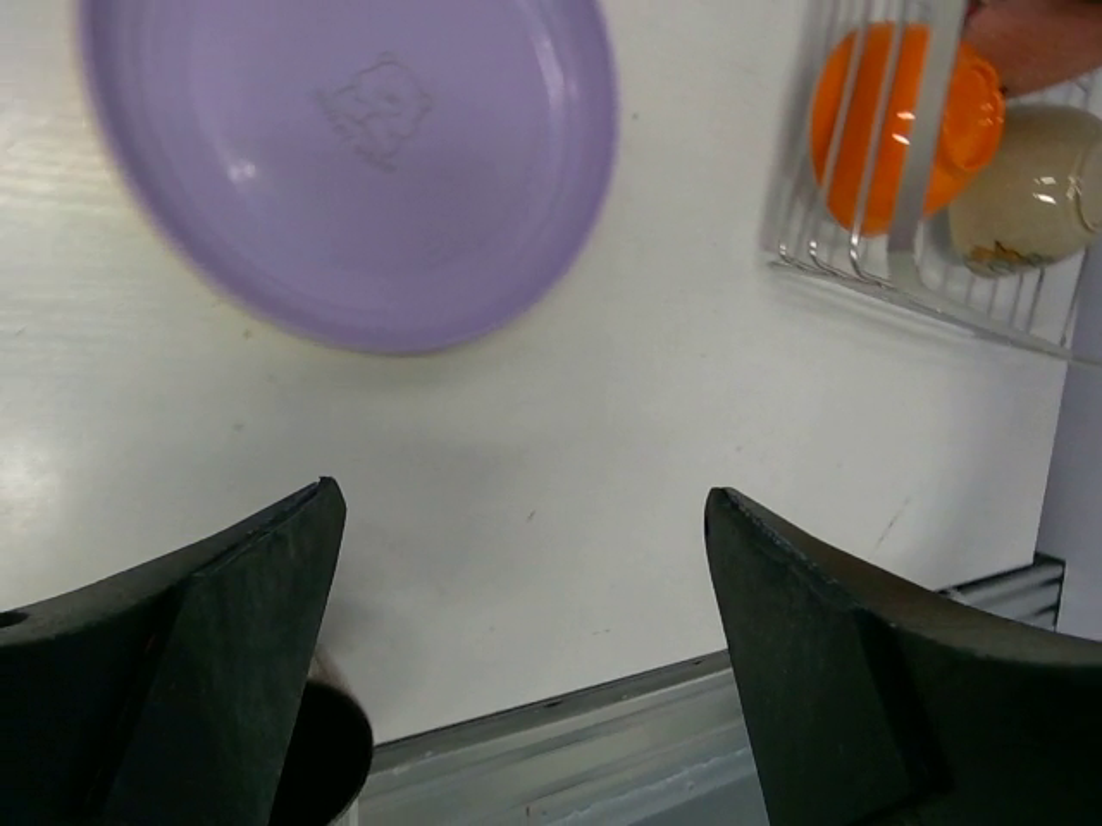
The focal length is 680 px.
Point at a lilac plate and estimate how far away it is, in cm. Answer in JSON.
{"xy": [353, 155], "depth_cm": 27.1}
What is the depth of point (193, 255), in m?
0.236
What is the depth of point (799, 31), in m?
0.387
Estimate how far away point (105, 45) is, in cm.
22.0
